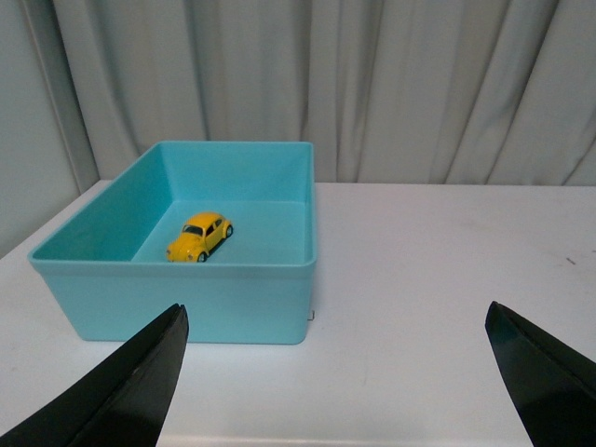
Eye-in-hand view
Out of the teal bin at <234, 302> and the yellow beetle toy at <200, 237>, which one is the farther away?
yellow beetle toy
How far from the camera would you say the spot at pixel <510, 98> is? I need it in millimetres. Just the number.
586
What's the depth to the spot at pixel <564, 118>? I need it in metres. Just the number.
0.583
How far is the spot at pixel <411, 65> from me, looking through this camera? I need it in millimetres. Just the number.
545
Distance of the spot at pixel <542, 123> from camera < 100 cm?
yes
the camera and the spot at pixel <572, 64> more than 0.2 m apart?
yes
